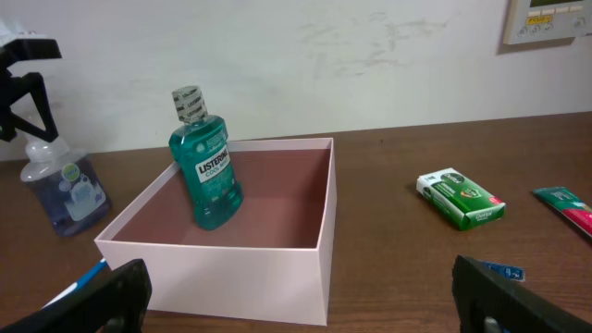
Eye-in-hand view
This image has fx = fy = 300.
> Of the two, the bottle located at column 205, row 171 and the point at column 146, row 55, which one is farther back?
point at column 146, row 55
> Determine whether the point at column 290, row 101 or the point at column 326, row 236 is closer to the camera.
point at column 326, row 236
> Where along the depth axis is the point at column 396, row 32, counting from the camera in mm? Digits only.
528
> How do the container located at column 222, row 273 and the point at column 203, row 228 compare, which is closer to the camera?
container located at column 222, row 273
> What distance is the point at column 219, row 209 from the camera at in mm? Digits only.
387
> Please determine how far apart the bottle located at column 205, row 171 and the container located at column 222, row 273 are. Use mm. Digits only.
147
